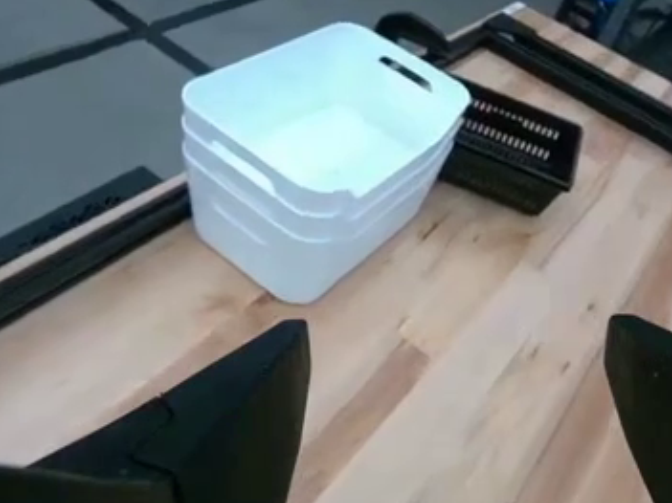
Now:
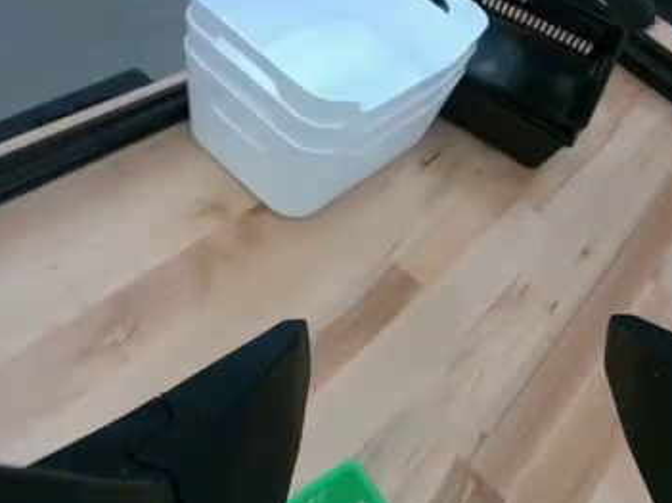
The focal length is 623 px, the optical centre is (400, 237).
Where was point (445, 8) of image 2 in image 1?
[427, 88]
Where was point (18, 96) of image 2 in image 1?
[31, 199]
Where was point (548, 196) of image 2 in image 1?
[549, 254]
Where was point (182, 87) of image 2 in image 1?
[183, 189]
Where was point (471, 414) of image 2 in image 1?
[492, 487]
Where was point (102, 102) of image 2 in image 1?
[107, 210]
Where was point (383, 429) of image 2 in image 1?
out of view
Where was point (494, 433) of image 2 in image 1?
out of view
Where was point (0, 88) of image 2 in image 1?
[14, 194]
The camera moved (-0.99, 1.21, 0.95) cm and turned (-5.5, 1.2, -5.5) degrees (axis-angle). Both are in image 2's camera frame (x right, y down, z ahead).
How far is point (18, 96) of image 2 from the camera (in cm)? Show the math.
In image 1: (31, 199)
Lens distortion: small
With the camera's turn undone = (31, 199) rotated by (5.5, -1.2, 5.5) degrees = (16, 101)
Disparity in y = 101 - 96 = 5 px, too small to triangulate
Estimated depth ~ 152.1 cm
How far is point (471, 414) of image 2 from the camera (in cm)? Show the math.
In image 1: (492, 487)
Lens distortion: small
With the camera's turn undone = (492, 487) rotated by (5.5, -1.2, 5.5) degrees = (455, 426)
Disparity in x = 455 - 471 = -16 px
Pixels from centre = 455 - 400 = 55 px
Depth = (focal length * move right - pixels from centre * move ahead) / disparity = (623 * (-0.99) - 55 * 0.95) / (-16) = (-616.77 - 52.25) / (-16) = -669.02 / (-16) = 41.8 cm
